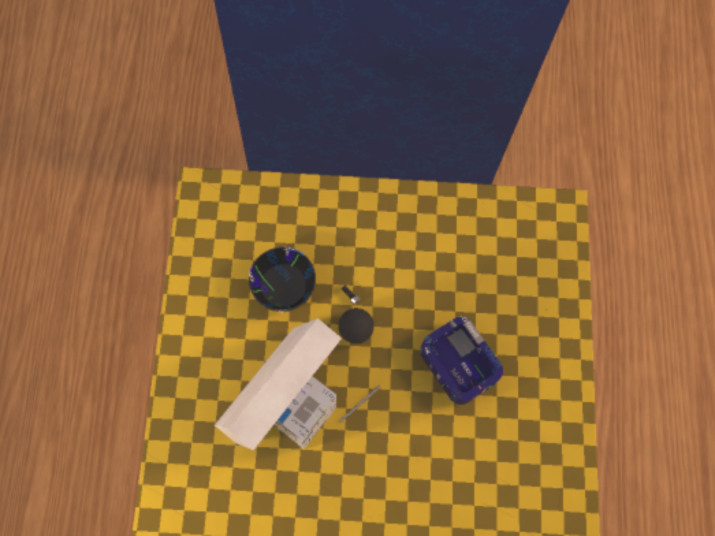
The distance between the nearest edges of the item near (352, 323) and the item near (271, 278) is 43 millimetres.
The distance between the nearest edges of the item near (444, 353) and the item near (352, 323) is 59 millimetres.
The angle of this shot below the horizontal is 71 degrees.
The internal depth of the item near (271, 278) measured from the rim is 27 millimetres.
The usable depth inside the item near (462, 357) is 20 millimetres.
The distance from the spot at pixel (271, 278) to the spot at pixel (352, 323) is 125 millimetres.
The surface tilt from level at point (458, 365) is 0 degrees.
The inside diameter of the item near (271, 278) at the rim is 77 millimetres.
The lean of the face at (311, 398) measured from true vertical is 90 degrees.
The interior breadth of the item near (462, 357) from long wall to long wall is 50 millimetres.
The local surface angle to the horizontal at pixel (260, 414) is 16 degrees.
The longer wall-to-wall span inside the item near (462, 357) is 70 millimetres.
